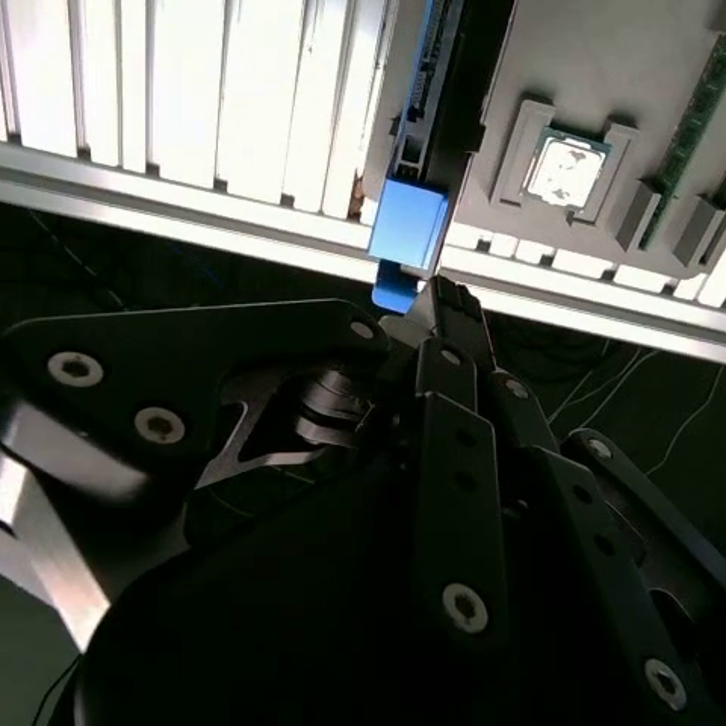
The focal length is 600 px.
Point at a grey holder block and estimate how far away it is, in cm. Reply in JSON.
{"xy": [643, 204], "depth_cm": 31.6}
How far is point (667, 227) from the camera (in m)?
0.339
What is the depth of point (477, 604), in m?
0.067
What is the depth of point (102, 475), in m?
0.069
